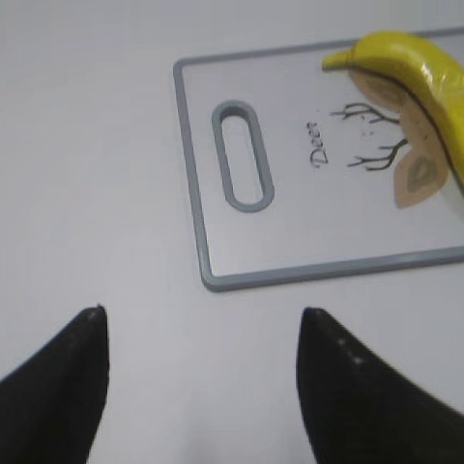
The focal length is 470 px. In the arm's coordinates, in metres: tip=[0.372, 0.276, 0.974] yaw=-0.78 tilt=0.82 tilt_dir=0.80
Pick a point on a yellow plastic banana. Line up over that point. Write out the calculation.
Yellow plastic banana: at (402, 57)
Where the gripper would land: (201, 414)
Error right in the image ≈ 0.170 m
Error up in the image ≈ 0.278 m
Image right, in the arm's axes = (cos(yaw), sin(yaw)) = (cos(-0.78), sin(-0.78)) = (0.711, -0.703)
Image up, in the arm's axes = (-sin(yaw), cos(yaw)) = (0.703, 0.711)
Move = error right × image right + error up × image up = 0.170 × (0.711, -0.703) + 0.278 × (0.703, 0.711) = (0.316, 0.078) m
New position = tip + move = (0.372, 0.276) + (0.316, 0.078) = (0.688, 0.354) m
Length of the move = √(0.316² + 0.078²) = 0.325 m
Lined up to begin with (within 0.02 m)? 0.325 ≥ 0.02, so no
